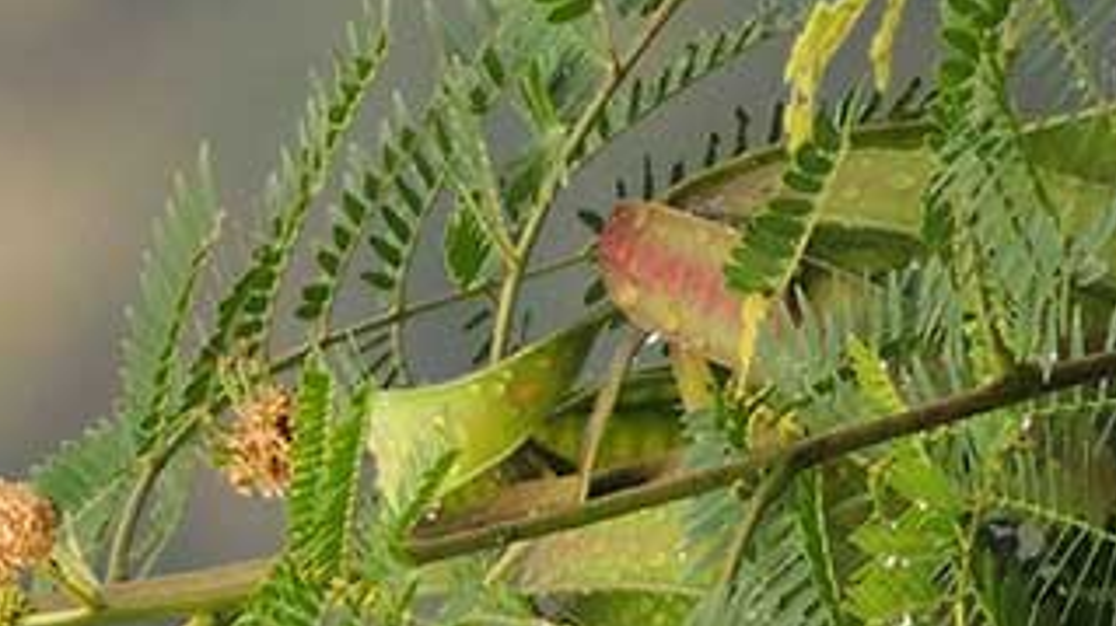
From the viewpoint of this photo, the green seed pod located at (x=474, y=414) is 68.8 centimetres away.
